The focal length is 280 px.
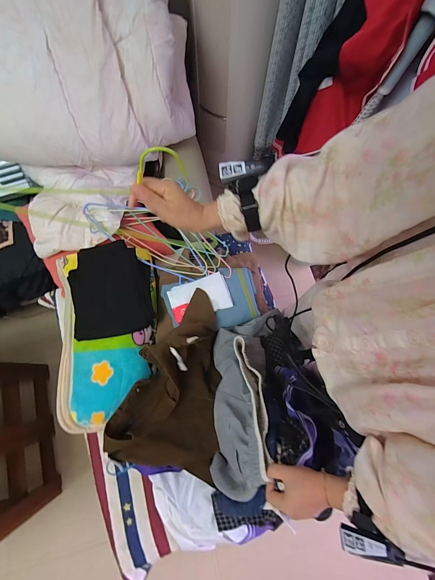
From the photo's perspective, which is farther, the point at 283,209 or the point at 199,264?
the point at 199,264

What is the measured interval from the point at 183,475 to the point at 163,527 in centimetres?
16.9

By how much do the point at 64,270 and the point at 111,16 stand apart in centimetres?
70.7

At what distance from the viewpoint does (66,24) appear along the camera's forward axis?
710 millimetres

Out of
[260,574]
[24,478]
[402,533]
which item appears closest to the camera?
[402,533]

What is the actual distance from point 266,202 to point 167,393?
625 millimetres

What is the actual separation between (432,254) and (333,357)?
0.866 feet

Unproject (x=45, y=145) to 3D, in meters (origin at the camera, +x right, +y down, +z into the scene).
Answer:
(-0.498, -0.419, 0.798)

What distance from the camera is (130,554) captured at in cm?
81.0

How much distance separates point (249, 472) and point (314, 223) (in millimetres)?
470

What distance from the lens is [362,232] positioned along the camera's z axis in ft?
0.994

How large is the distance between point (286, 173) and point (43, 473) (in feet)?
4.963

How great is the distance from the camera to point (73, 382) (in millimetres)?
776

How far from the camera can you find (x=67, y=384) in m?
0.782

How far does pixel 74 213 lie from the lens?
0.944 m

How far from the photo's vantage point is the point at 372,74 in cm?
67.0

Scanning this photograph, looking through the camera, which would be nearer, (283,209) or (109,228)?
(283,209)

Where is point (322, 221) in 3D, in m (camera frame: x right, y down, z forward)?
(0.152, -0.099, 0.399)

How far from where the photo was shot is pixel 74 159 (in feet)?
2.804

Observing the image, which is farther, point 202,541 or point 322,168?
point 202,541

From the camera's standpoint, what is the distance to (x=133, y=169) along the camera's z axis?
0.951m

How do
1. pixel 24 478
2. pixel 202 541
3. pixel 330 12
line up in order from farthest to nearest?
pixel 24 478
pixel 202 541
pixel 330 12

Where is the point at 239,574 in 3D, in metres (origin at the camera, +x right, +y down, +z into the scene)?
(0.120, 1.537, 1.492)
